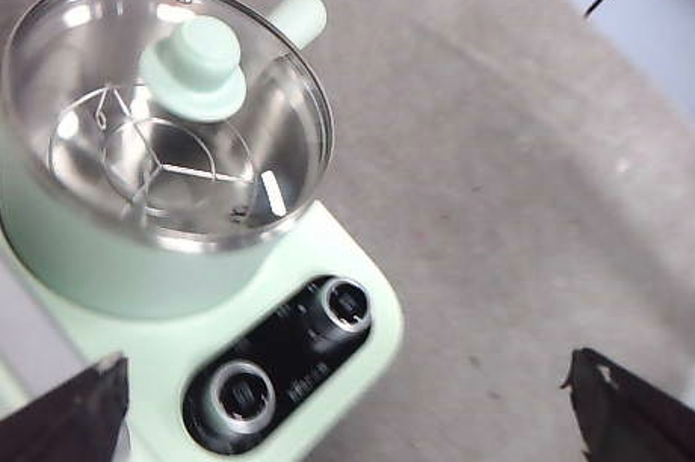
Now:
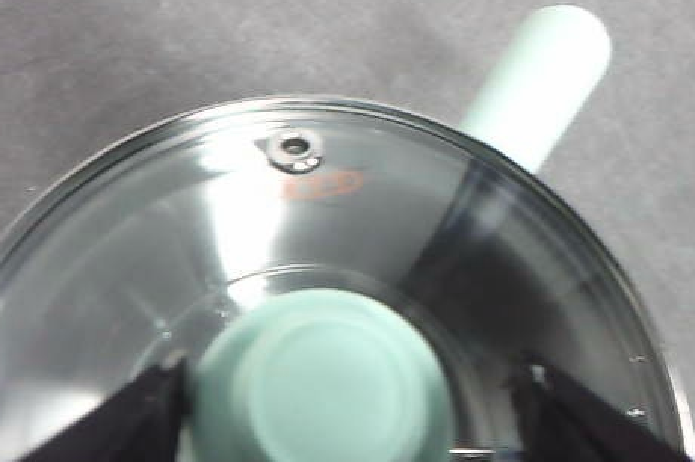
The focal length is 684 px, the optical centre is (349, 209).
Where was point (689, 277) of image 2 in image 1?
[369, 179]
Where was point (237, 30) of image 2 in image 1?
out of view
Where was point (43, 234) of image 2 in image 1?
[60, 1]
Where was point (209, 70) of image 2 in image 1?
hidden
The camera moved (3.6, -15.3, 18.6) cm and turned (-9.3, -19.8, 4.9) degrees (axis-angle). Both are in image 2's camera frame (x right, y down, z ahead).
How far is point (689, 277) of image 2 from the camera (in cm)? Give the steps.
Same point in image 1: (369, 179)
Lens distortion: small
With the camera's turn undone = (369, 179) rotated by (9.3, 19.8, -4.9) degrees = (613, 46)
Parallax in y = 46 - 277 = -231 px
Pixels from centre = 46 - 209 = -163 px
Depth = (focal length * move down - pixels from centre * move ahead) / parallax = (684 * (-15.3) - (-163) * 18.6) / (-231) = (-10465.2 - (-3031.8)) / (-231) = -7433.4 / (-231) = 32.2 cm
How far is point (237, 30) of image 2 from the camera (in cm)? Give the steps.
Same point in image 1: out of view, so can't triangulate
Depth ≈ 35.3 cm
